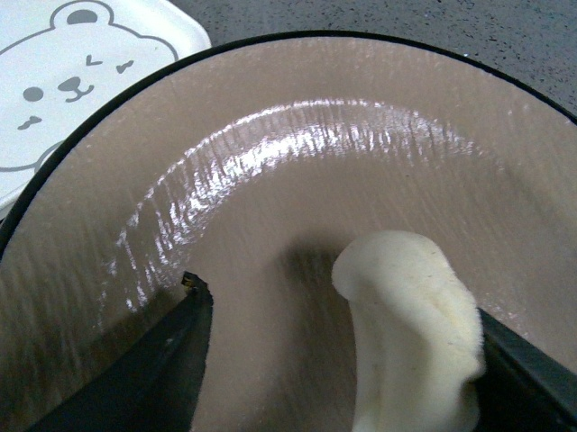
<question>Looking at this photo, what's the depth of the spot at pixel (557, 71)? (in cm) Roughly is fine. Just the number.</question>
<answer>21</answer>
<question>Tell me if the spot seen at (82, 81) is nearer to the camera than 30 cm. True or false?</question>
<answer>True</answer>
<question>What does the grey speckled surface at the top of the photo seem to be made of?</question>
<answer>It looks like stone or a stone-like material.</answer>
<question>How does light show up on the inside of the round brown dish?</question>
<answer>It makes a bright, curved streak of glare on the shiny surface.</answer>
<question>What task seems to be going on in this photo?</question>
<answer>The gripper seems to be handling a pale, rounded item over a round brown dish.</answer>
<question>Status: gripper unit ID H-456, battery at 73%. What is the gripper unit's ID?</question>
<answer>H-456</answer>
